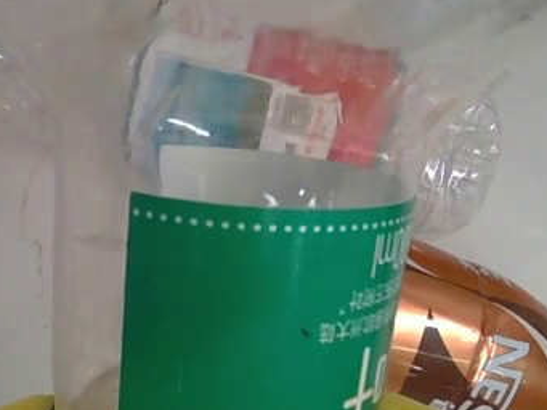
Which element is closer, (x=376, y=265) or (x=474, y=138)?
(x=376, y=265)

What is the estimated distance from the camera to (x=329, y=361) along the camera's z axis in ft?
0.23

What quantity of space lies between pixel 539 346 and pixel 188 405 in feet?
0.50

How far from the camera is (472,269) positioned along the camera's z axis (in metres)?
0.20

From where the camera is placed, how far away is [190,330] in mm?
67

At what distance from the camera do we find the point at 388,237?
7.2 centimetres

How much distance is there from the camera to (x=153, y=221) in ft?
0.22

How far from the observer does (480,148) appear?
0.23 metres

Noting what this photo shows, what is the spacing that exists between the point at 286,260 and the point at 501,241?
0.22 metres

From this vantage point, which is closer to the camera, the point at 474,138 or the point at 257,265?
the point at 257,265

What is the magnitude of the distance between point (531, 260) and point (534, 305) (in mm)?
71

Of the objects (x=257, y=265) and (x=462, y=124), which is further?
(x=462, y=124)

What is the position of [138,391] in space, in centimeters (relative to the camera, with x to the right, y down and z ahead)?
(-1.5, 2.1, 7.0)

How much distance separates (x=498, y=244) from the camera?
0.888 ft

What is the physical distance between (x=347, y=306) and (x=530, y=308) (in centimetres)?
14.8

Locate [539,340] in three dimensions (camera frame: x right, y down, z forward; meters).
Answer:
(0.077, 0.039, 0.194)

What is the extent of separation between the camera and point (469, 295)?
191 millimetres

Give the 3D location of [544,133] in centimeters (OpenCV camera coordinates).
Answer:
(12.2, -3.3, 30.1)

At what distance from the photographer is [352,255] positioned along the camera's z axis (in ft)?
0.23

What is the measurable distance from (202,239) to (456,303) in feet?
0.45
